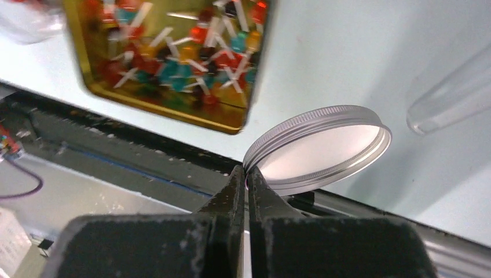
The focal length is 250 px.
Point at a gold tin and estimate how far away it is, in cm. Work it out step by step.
Pixel: (222, 116)
Edge pixels: (80, 67), (256, 67)
Span in pixels = 256 - 80 = 176 px
True span ≈ 17.0 cm
Depth = focal length * true span / span in pixels = 250 * 17.0 / 176 = 24.1 cm
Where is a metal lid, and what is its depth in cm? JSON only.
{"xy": [324, 144], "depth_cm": 14.6}
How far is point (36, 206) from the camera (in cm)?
57.9
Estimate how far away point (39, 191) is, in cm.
52.7
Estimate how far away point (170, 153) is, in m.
0.36
